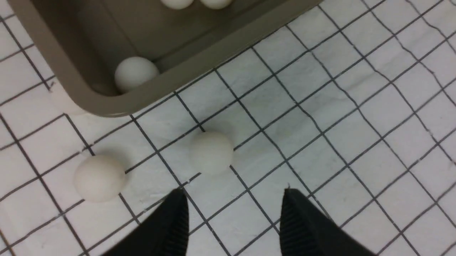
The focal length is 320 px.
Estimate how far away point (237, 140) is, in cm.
31.2
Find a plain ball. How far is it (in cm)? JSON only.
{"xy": [100, 180], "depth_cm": 26.0}
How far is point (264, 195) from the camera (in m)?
0.301
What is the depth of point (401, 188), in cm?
31.8
